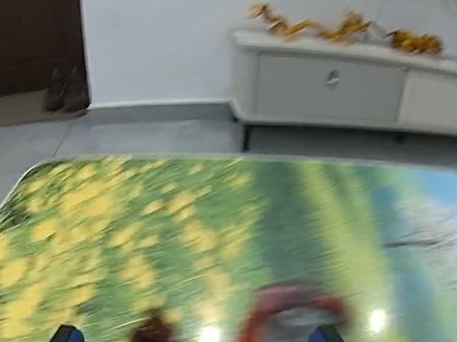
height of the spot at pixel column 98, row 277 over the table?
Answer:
Roughly 0.0 cm.
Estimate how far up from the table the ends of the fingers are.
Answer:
Roughly 7.4 cm.
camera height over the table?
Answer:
Roughly 18.2 cm.
